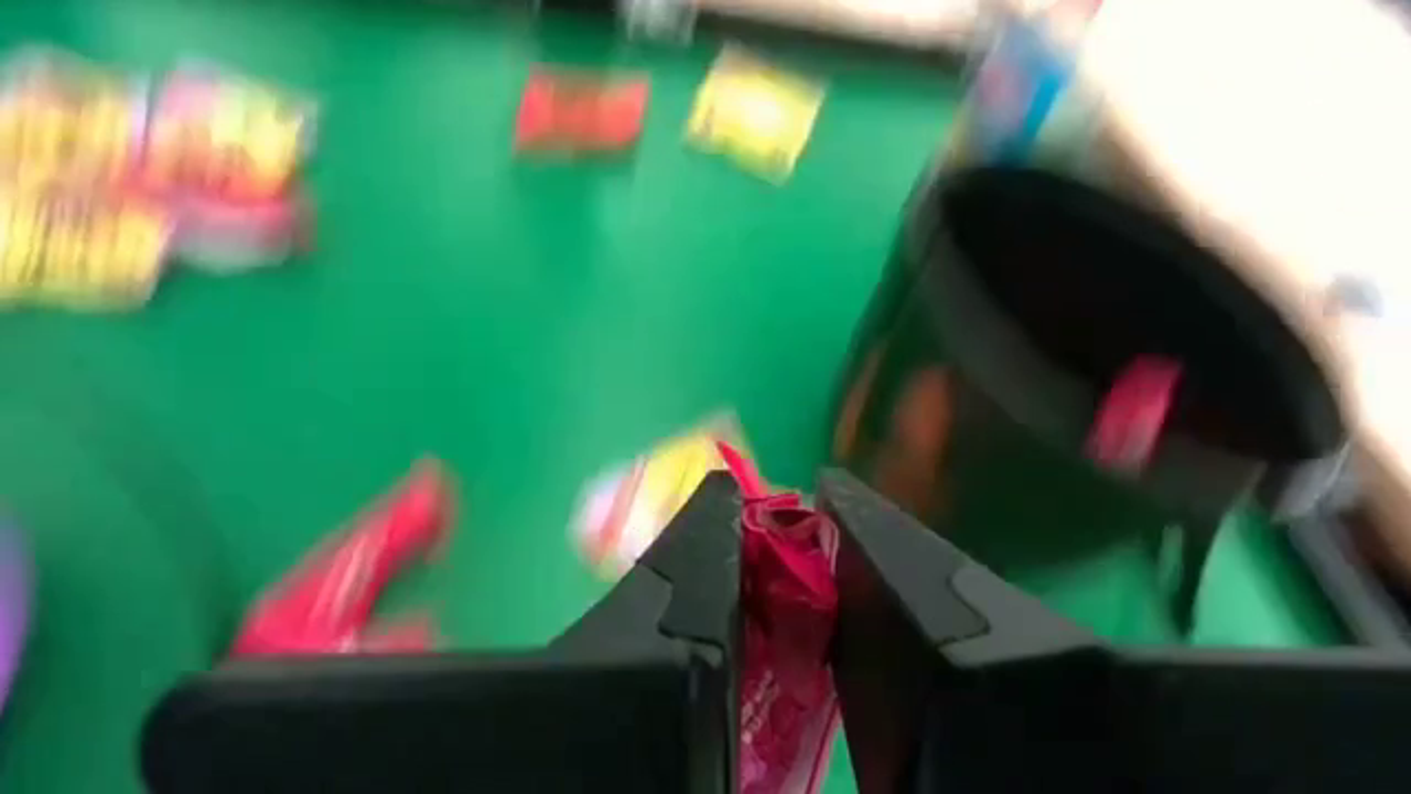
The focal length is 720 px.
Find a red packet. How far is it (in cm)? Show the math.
Position in the image: (580, 111)
Edges: (518, 111), (641, 117)
Span in pixels = sqrt((641 - 518)**2 + (117 - 111)**2) = 123 px
True span ~ 7.6 cm
Distance from the camera = focal length * true span / span in pixels = 720 * 7.6 / 123 = 44.5 cm
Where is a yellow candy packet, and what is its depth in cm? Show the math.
Position in the image: (757, 102)
Edges: (699, 89), (808, 138)
Span in pixels = sqrt((808 - 699)**2 + (138 - 89)**2) = 120 px
True span ~ 8.4 cm
Distance from the camera = focal length * true span / span in pixels = 720 * 8.4 / 120 = 50.4 cm
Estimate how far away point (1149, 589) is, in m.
0.35
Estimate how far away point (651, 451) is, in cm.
32.8
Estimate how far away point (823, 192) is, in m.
0.48
